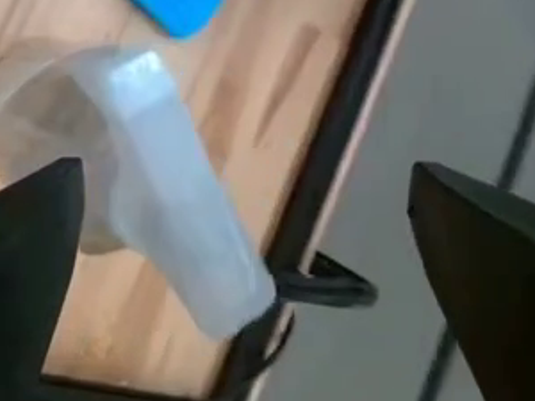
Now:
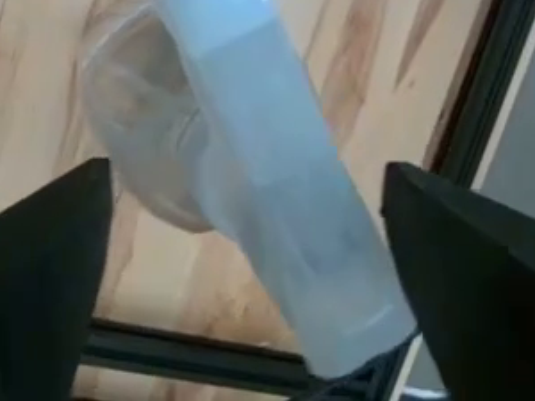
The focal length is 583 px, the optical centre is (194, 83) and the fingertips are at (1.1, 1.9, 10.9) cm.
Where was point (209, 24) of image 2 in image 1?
[133, 95]
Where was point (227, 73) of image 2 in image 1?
[146, 131]
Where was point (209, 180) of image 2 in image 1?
[120, 205]
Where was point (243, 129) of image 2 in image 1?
[157, 169]
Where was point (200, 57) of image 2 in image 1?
[128, 119]
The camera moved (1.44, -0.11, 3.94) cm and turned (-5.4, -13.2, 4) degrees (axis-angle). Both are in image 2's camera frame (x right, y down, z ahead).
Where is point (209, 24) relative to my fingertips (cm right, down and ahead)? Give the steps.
Same point in image 1: (133, 95)
Lens distortion: small
Without the rotation = (133, 95) rotated by (5.4, 13.2, -4) degrees = (267, 39)
Parallax in x = 267 − 209 = 58 px
Pixels from centre = 267 − 194 = 73 px
Depth = (focal length × move right − pixels from centre × move ahead) ÷ parallax = (583 × 1.44 − 73 × 3.94) ÷ 58 = (839.52 − 287.62) ÷ 58 = 551.9 ÷ 58 = 9.5 cm
Right of the camera = (x − centre x) × depth ÷ focal length = (209 − 194) × 9.5 ÷ 583 = 0.2 cm
Down from the camera = (y − centre y) × depth ÷ focal length = (24 − 83) × 9.5 ÷ 583 = -1.0 cm
Offset = (right, down, depth) − fingertips = (0.2, -1.0, 9.5) − (1.1, 1.9, 10.9) = (-0.9, -2.9, -1.4) cm
Between the fingers? no
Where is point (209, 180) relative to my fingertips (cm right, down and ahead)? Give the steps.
Same point in image 1: (120, 205)
Lens distortion: small
Without the rotation = (120, 205) rotated by (5.4, 13.2, -4) degrees = (262, 148)
Parallax in x = 262 − 209 = 53 px
Pixels from centre = 262 − 194 = 68 px
Depth = (focal length × move right − pixels from centre × move ahead) ÷ parallax = (583 × 1.44 − 68 × 3.94) ÷ 53 = (839.52 − 267.92) ÷ 53 = 571.6 ÷ 53 = 10.8 cm
Right of the camera = (x − centre x) × depth ÷ focal length = (209 − 194) × 10.8 ÷ 583 = 0.3 cm
Down from the camera = (y − centre y) × depth ÷ focal length = (180 − 83) × 10.8 ÷ 583 = 1.8 cm
Offset = (right, down, depth) − fingertips = (0.3, 1.8, 10.8) − (1.1, 1.9, 10.9) = (-0.8, -0.1, -0.1) cm
Between the fingers? yes
